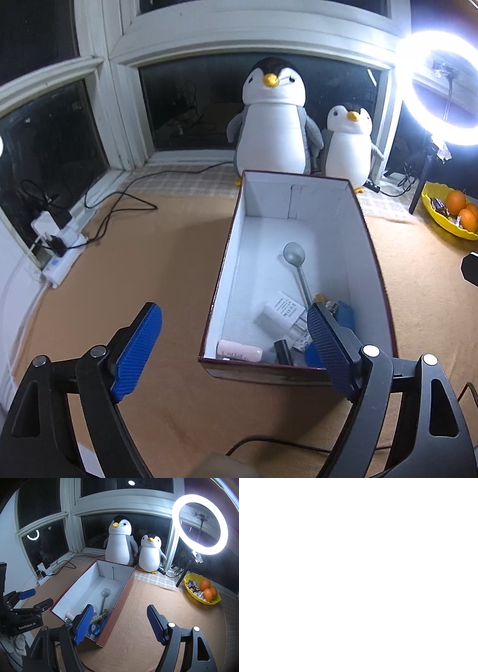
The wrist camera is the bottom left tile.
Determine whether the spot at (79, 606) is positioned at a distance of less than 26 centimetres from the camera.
no
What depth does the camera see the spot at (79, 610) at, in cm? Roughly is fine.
The camera is 33 centimetres from the spot at (79, 610).
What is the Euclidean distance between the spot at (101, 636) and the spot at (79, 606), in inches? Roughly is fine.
Estimated: 8 inches.
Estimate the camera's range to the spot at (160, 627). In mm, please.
Around 73 millimetres.
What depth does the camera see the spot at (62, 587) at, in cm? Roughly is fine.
The camera is 43 centimetres from the spot at (62, 587).
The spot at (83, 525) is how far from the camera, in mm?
Looks like 602 millimetres.
